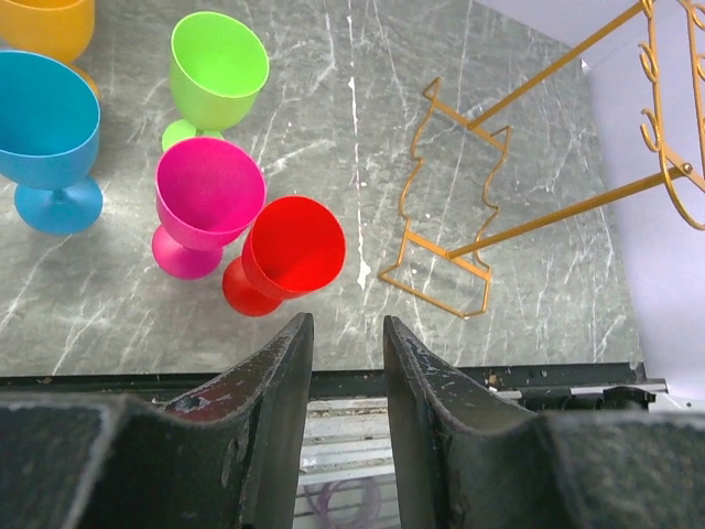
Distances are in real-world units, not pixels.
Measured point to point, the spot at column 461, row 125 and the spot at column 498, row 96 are 13.6cm apart.
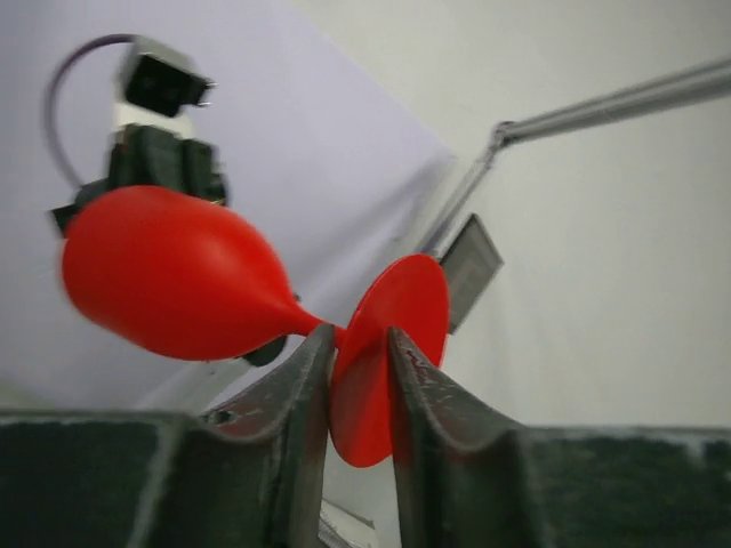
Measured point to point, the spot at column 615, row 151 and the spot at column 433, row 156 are 49.1cm apart.
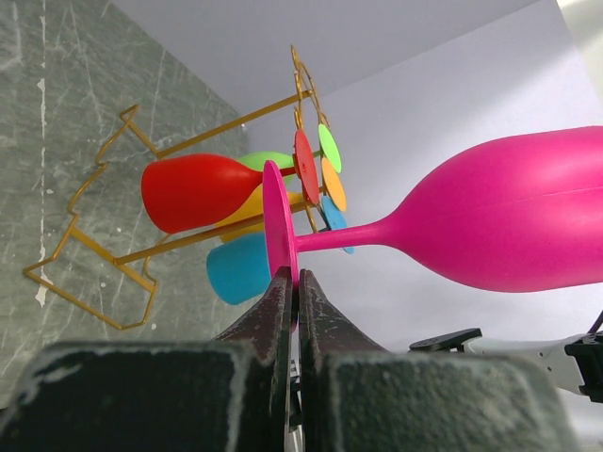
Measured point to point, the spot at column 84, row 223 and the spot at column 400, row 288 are 68.3cm apart.
